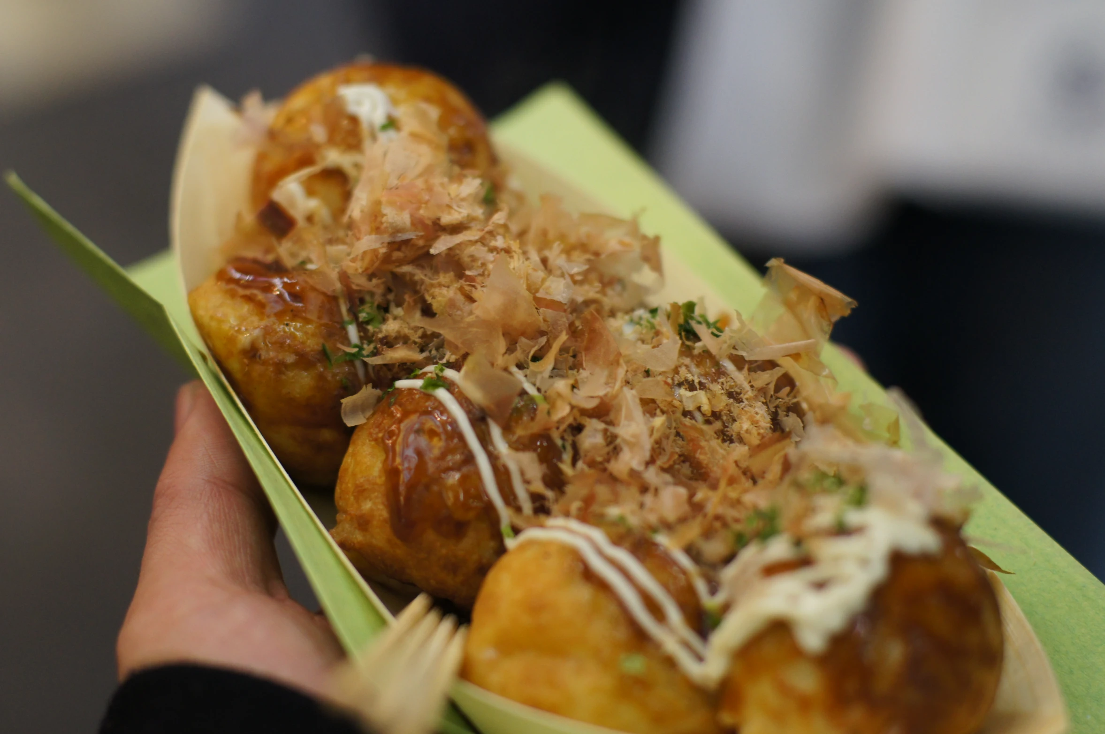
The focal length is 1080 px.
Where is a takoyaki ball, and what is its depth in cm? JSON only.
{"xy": [343, 130], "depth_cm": 18.9}
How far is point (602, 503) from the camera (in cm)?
14.1
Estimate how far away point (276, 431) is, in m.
0.17
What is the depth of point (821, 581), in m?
0.12
